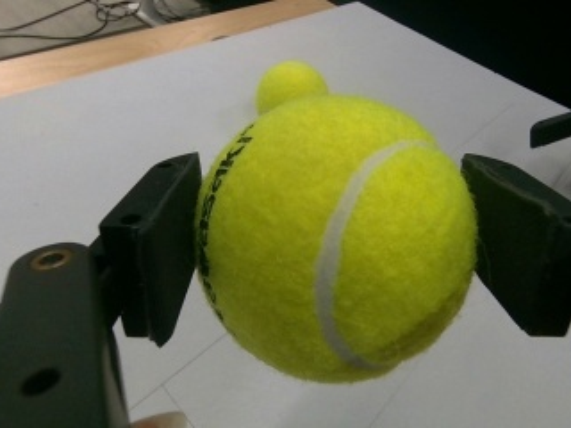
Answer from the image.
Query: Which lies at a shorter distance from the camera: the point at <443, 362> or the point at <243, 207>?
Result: The point at <243, 207>
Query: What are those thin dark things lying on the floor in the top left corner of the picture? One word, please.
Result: Cables
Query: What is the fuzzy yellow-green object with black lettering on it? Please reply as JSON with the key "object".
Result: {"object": "tennis ball"}
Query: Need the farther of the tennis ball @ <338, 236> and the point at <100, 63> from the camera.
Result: The point at <100, 63>
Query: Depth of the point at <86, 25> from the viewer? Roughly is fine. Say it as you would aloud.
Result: Seventy-two inches
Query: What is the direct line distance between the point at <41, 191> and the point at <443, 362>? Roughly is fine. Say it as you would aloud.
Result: Twelve inches
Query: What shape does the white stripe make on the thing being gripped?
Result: A curved arc
